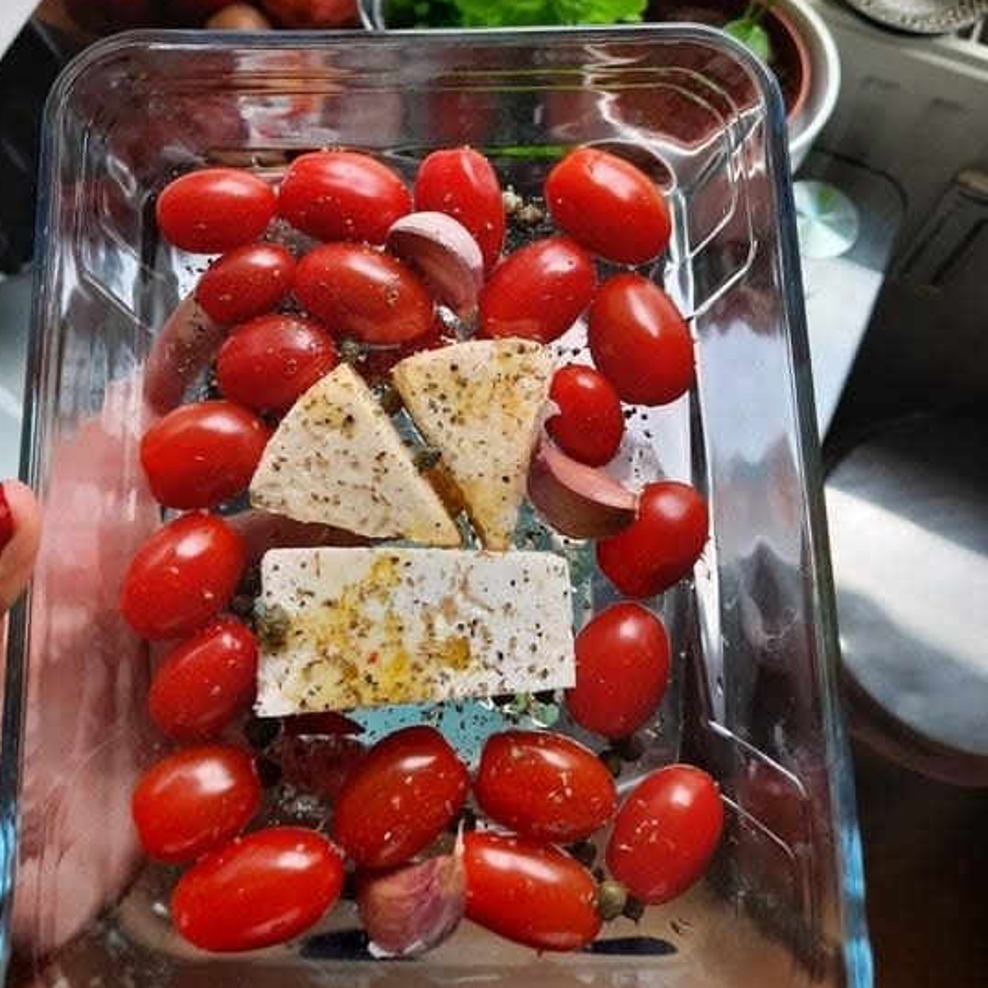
How much distance separates the camera from the block of feta cheese at column 411, row 626 in centimetres? Digits only.
=> 45.1
How far is it from the block of feta cheese at column 411, row 626 over to the cherry tomato at column 258, row 891 in centimetres? Digits only.
=> 6.8
Tell me the actual length of the cherry tomato at column 258, row 891. Use centimetres. Digits only.
=> 4.0
Does a 4 centimeters opening suffice to grasp the cherry tomato at column 258, row 891 across its width?
=> yep
